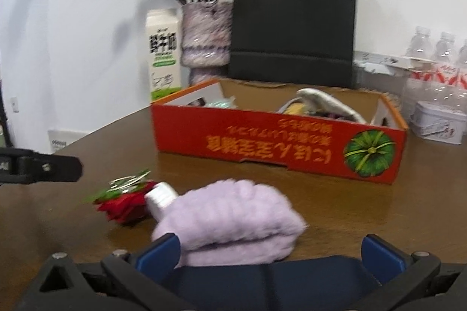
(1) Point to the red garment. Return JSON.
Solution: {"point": null}
(2) Locate the red cardboard box and estimate the distance from the camera (inches). Return JSON.
Solution: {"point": [271, 142], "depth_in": 12.7}
